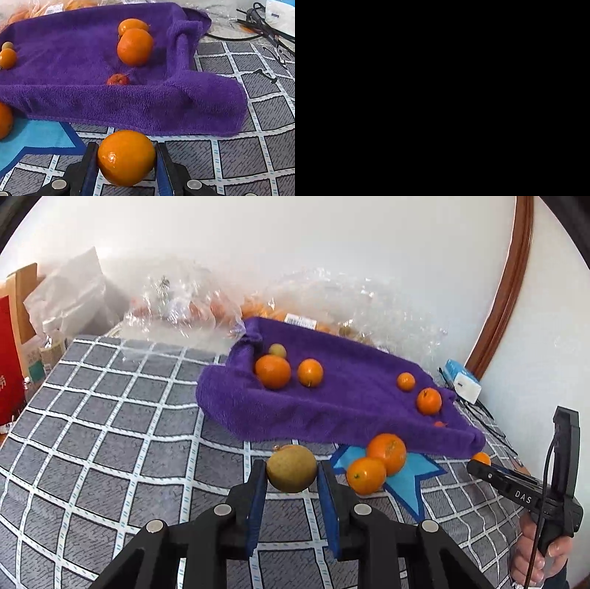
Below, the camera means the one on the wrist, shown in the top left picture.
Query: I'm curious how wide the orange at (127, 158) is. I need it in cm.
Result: 3.2cm
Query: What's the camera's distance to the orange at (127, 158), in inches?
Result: 3.8in
